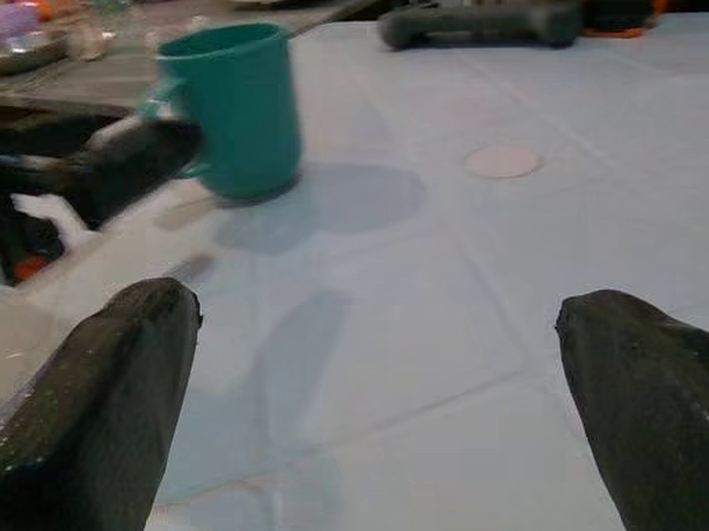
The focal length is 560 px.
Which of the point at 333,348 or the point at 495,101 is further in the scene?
the point at 495,101

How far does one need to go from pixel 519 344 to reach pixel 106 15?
1153 mm

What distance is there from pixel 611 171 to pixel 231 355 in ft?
0.806

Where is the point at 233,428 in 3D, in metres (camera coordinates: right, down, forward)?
(-0.047, 0.063, 0.210)

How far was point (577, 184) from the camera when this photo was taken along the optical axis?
330 millimetres

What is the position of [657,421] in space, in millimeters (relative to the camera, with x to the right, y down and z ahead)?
(39, 20, 73)

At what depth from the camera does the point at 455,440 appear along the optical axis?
0.195 meters

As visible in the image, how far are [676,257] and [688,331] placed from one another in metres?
0.213

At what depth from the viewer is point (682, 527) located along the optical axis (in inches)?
2.71

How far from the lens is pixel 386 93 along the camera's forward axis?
501 mm

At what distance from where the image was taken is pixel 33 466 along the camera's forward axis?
0.053 m

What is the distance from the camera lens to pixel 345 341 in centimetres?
24.2

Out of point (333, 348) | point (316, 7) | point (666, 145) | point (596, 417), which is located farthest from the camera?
point (316, 7)

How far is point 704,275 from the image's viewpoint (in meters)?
0.253

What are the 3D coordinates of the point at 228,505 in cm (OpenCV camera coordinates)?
(-4.3, 8.2, 18.4)

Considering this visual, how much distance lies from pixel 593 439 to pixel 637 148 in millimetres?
317

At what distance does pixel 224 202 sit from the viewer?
36.5cm

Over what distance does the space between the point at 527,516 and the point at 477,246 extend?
147mm

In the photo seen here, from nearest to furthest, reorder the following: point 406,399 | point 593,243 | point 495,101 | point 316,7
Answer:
point 406,399, point 593,243, point 495,101, point 316,7

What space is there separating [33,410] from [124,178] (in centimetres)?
17.6

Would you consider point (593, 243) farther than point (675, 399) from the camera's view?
Yes

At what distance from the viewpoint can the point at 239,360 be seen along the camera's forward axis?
0.240 meters
